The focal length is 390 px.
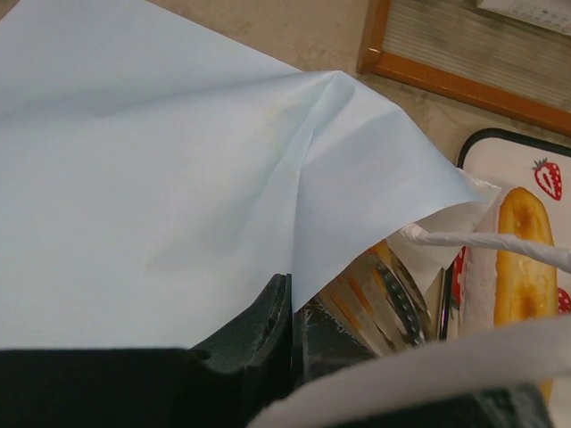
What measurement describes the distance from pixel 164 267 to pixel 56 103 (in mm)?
131

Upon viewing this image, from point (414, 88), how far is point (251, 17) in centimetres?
16.6

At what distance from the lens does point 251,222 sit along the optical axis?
24.8 centimetres

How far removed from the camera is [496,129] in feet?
1.172

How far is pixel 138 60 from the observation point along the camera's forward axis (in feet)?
0.909

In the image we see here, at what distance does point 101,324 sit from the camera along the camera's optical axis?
0.247 meters

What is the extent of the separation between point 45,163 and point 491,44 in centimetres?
41.3

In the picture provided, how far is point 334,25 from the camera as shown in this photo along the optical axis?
0.363 meters

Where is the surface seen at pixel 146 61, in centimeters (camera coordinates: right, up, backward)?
(-9.7, 10.7, -27.8)

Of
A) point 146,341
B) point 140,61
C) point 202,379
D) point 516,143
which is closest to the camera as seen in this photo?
point 202,379

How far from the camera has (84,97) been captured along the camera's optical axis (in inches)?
10.49

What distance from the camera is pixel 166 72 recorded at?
0.277 meters

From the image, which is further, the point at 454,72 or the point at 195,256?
the point at 454,72

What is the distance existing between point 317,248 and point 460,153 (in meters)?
0.272

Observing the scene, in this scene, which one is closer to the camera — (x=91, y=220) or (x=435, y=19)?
(x=91, y=220)

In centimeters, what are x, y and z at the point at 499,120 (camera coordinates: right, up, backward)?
(21.3, 9.3, -36.7)

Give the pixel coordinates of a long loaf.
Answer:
(524,259)

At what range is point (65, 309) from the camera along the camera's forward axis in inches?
9.80
